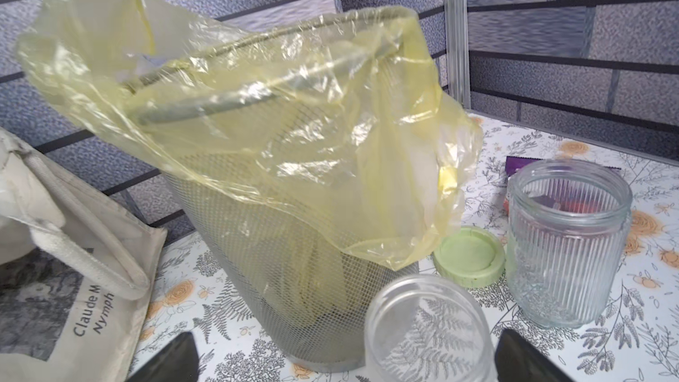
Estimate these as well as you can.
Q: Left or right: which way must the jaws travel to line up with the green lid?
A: The side of the gripper that the green lid is on is the right.
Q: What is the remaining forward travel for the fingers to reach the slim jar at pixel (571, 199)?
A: Along the tool axis, the slim jar at pixel (571, 199) sits beyond the tool tip by 15.8 centimeters.
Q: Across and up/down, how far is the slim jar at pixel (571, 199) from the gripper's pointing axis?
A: To center the slim jar at pixel (571, 199) on the tool axis, the gripper moves 19.4 centimeters to the right and 5.0 centimeters down.
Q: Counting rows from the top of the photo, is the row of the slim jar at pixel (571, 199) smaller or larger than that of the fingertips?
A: The row number is smaller for the slim jar at pixel (571, 199).
